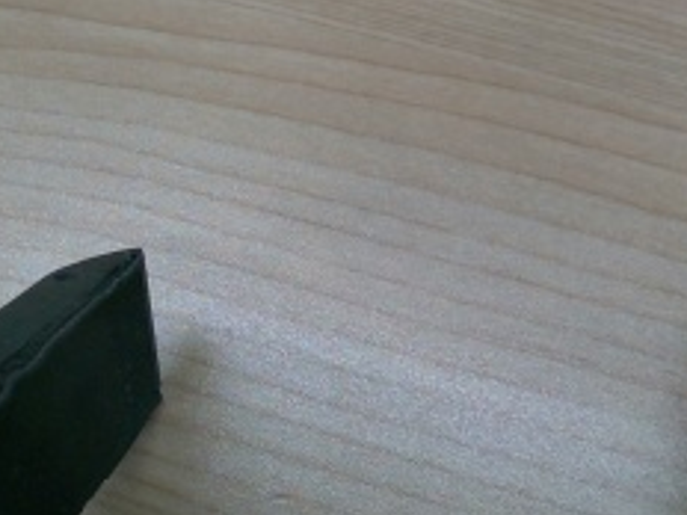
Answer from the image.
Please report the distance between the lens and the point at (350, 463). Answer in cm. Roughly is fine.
10
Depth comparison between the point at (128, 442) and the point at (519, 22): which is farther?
point at (519, 22)
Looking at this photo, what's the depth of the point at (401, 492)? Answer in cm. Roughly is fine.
9
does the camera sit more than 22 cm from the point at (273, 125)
No
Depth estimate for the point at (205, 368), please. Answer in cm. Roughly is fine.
10
